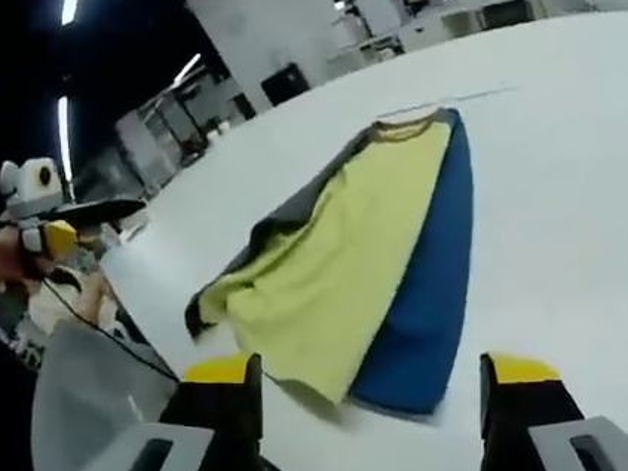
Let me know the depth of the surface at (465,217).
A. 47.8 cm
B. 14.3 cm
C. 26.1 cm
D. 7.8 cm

C. 26.1 cm

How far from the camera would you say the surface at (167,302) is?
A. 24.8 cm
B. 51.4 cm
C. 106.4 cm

B. 51.4 cm

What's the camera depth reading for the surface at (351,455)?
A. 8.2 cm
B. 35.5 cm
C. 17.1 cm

C. 17.1 cm

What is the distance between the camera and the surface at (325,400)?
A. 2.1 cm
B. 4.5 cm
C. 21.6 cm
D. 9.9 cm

C. 21.6 cm

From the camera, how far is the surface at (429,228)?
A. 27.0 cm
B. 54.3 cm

A. 27.0 cm

